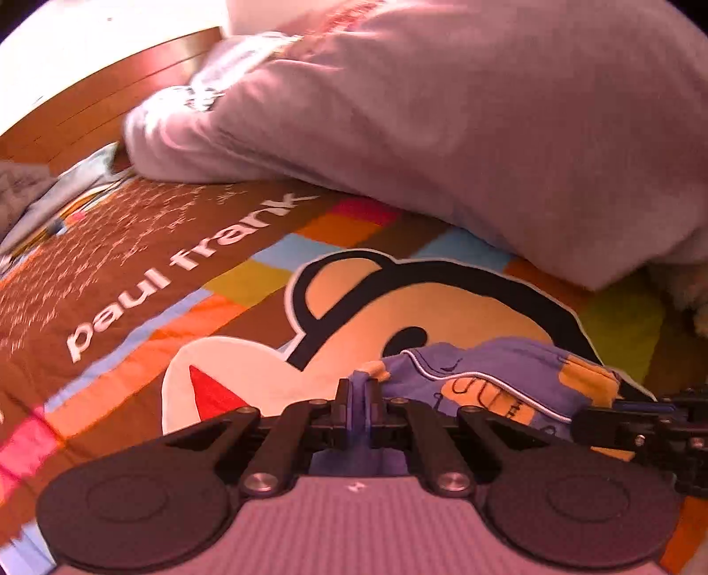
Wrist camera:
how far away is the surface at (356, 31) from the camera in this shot 24.6 cm
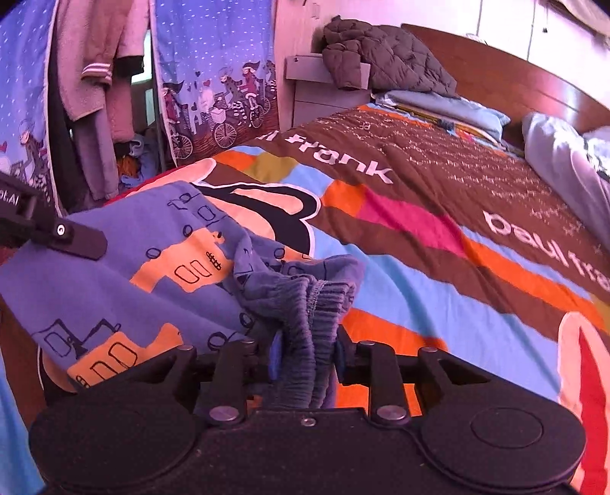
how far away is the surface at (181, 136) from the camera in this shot 76.4 cm
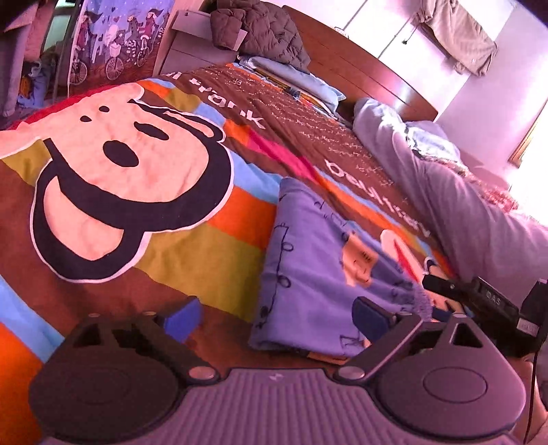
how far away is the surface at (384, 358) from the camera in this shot 6.5 cm
